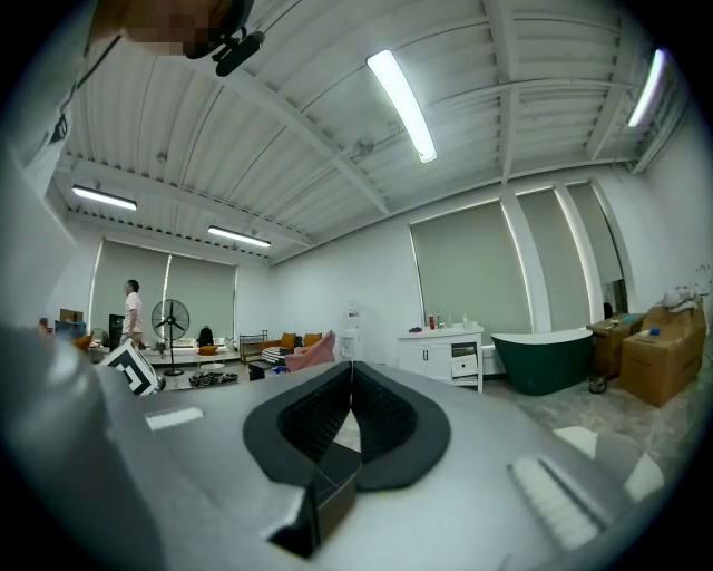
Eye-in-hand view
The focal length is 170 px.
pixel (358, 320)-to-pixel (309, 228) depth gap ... 58 cm
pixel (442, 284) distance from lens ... 232 cm
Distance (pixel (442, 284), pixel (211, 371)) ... 406 cm
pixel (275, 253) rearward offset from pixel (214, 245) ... 99 cm
